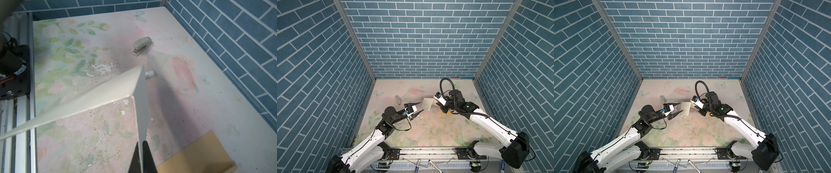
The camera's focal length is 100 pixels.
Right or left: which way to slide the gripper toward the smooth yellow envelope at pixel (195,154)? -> right
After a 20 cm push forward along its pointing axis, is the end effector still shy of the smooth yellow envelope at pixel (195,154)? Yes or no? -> no
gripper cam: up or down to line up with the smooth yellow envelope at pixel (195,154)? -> down
